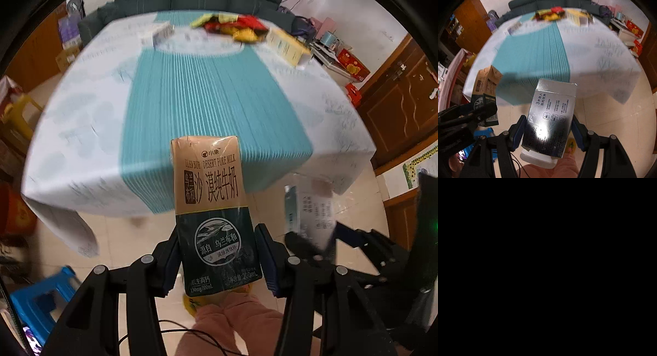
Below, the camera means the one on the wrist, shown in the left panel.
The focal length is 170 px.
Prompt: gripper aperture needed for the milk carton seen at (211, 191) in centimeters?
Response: It's about 4.5 cm across.

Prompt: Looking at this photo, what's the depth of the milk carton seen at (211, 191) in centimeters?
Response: Depth: 10.0 cm.

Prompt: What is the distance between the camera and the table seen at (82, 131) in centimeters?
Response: Approximately 14.4 cm.

